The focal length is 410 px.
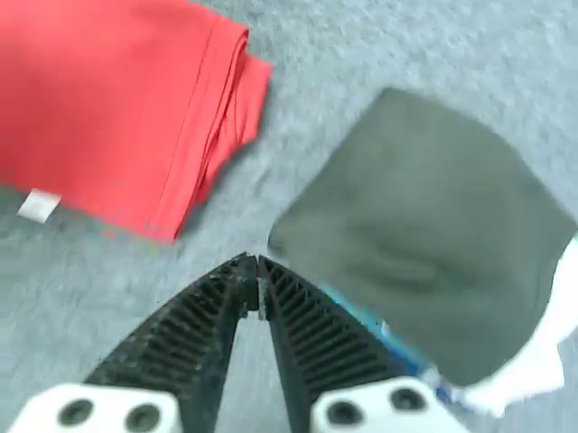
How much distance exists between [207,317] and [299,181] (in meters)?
0.200

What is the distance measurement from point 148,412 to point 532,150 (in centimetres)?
34.9

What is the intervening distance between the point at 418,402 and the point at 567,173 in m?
0.337

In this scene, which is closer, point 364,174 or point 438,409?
point 438,409

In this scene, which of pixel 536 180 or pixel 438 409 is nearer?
pixel 438 409

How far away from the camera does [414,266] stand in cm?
23.5

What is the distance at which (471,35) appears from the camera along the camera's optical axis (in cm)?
31.5

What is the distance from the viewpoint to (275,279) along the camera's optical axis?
0.126 metres

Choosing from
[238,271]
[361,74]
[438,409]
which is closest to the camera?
[438,409]

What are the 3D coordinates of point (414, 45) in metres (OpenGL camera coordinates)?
(0.098, 0.123, -0.307)

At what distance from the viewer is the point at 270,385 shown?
11.68 inches

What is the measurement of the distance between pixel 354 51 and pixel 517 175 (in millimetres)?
139

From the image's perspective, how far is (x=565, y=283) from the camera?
271 mm

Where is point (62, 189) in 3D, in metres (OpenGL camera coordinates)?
(-0.136, 0.013, -0.254)

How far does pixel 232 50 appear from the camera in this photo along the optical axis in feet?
0.840

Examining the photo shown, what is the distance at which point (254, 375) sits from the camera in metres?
0.294

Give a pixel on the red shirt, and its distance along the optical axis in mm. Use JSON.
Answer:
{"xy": [108, 108], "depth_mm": 253}

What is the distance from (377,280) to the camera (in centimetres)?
23.2
